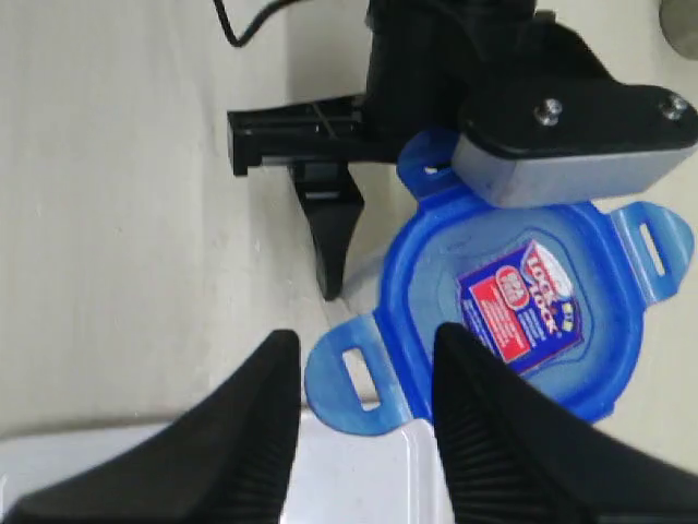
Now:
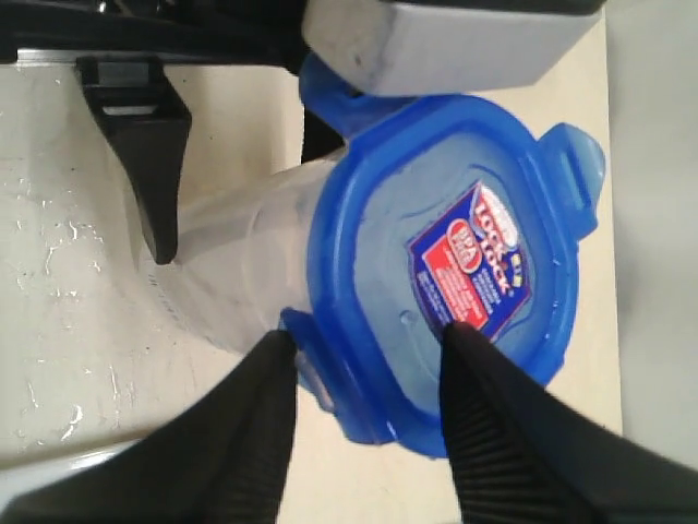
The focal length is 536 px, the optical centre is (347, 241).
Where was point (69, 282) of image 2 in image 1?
[268, 289]
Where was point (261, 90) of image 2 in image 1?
hidden
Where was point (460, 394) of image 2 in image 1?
on the gripper
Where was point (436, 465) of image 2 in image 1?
hidden
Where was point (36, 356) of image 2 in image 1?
[248, 339]
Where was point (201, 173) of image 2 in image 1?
hidden
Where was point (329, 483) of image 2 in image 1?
hidden
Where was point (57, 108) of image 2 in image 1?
[263, 173]
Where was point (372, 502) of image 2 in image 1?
hidden
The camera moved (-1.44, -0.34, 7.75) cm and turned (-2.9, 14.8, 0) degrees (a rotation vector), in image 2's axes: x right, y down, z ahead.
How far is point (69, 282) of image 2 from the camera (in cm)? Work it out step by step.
Same point in image 1: (268, 289)
Lens distortion: small
Corrected for the turn = (268, 289) rotated by (2.9, -14.8, 0) degrees = (118, 264)
Shift in x = 118 - 69 = 49 px
Pixels from centre = 118 - 347 = -229 px
Depth = (focal length * move right - pixels from centre * move ahead) / shift = (536 * (-1.44) - (-229) * 7.75) / 49 = (-771.84 - (-1774.75)) / 49 = 1002.91 / 49 = 20.5 cm
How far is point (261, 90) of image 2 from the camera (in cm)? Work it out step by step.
Same point in image 1: hidden, so can't triangulate
Depth ~ 24.9 cm
